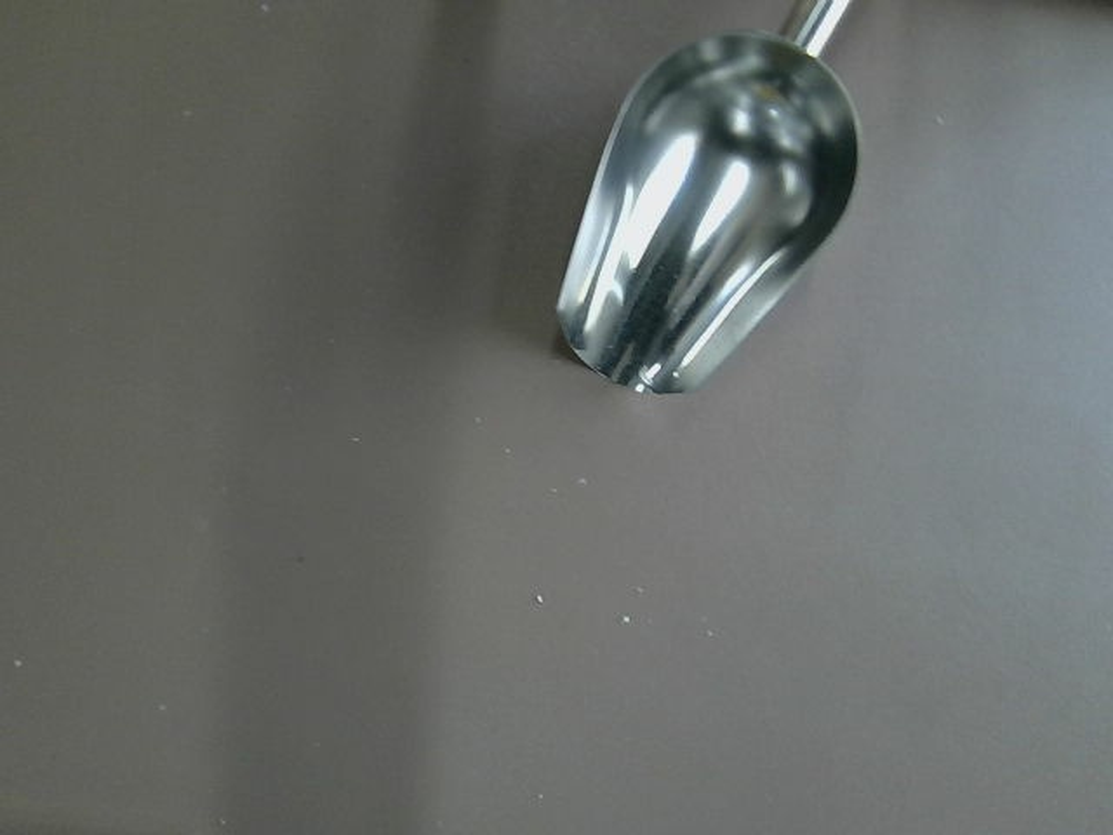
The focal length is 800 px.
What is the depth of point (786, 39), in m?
0.361
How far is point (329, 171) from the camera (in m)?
0.355
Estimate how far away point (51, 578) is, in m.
0.352
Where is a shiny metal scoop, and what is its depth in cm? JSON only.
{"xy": [724, 181], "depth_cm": 34.5}
